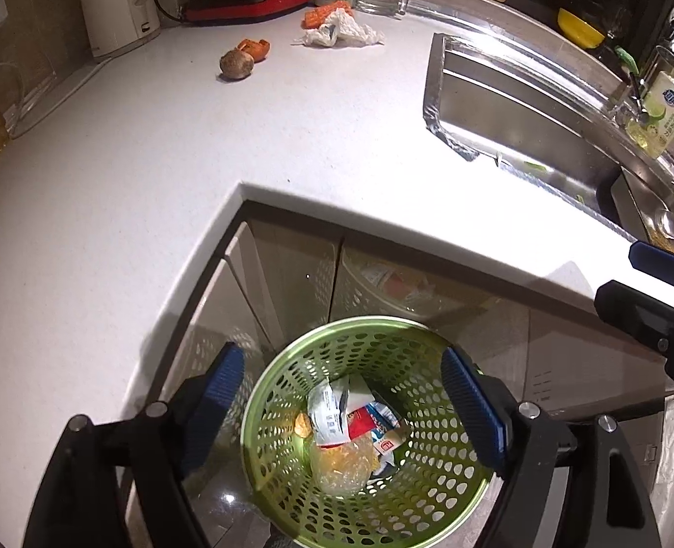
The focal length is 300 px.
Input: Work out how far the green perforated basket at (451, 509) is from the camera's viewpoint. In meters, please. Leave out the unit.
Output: 0.236
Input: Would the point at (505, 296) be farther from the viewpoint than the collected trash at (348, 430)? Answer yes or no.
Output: No.
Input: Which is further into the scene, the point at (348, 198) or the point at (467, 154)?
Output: point at (467, 154)
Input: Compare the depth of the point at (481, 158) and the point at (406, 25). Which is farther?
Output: point at (406, 25)
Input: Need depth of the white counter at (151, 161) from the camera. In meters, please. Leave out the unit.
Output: 0.191
